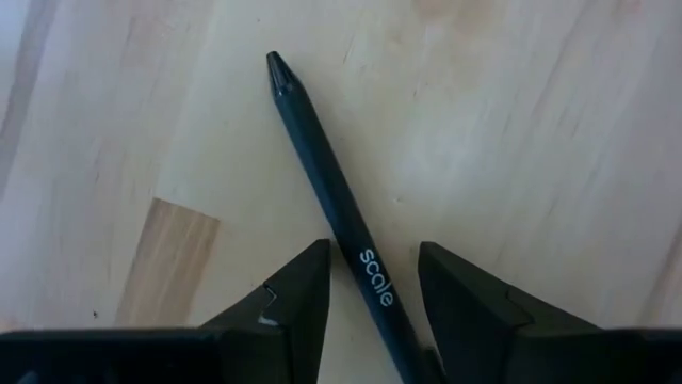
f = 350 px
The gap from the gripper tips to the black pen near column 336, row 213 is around 0.02 m.
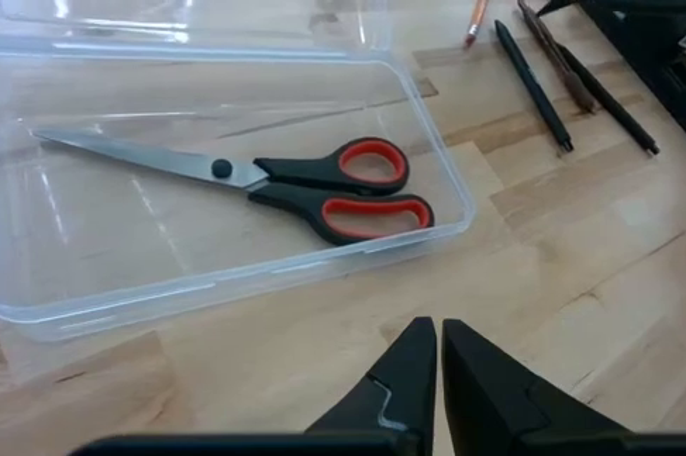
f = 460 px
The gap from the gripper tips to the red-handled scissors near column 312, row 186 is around 0.17 m.
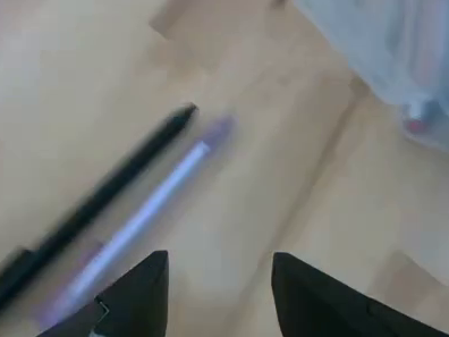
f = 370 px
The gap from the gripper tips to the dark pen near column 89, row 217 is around 0.09 m.
